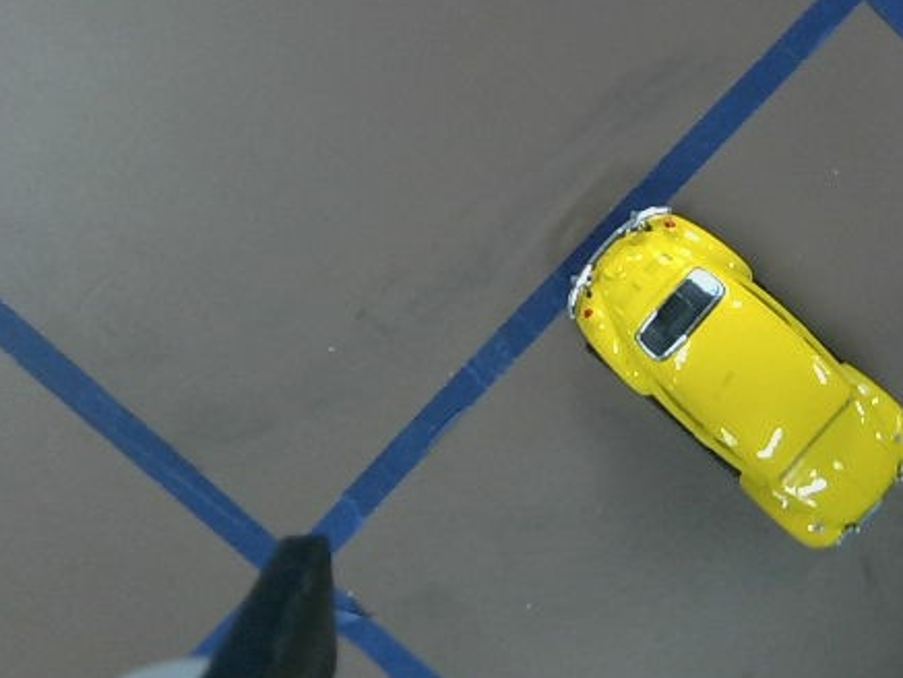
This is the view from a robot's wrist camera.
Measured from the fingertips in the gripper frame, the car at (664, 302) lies 1.8 cm to the right, 2.5 cm up and 9.2 cm forward.
